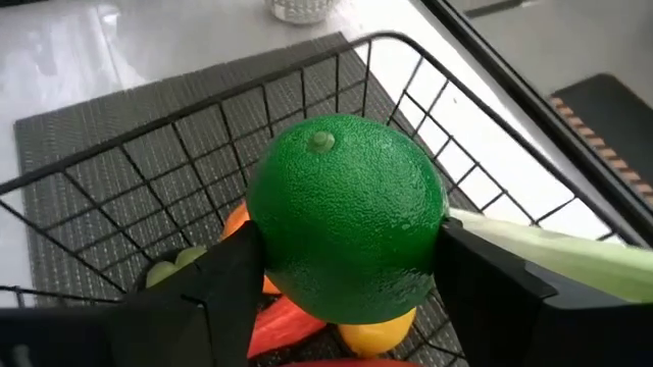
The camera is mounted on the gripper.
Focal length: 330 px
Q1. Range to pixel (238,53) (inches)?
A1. 14.9 inches.

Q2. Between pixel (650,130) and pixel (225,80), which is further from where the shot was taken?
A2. Pixel (650,130).

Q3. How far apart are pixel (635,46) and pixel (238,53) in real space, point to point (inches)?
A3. 95.4 inches.

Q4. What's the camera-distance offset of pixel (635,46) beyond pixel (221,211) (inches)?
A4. 61.1 inches.

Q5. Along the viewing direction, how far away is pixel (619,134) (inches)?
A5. 59.1 inches.

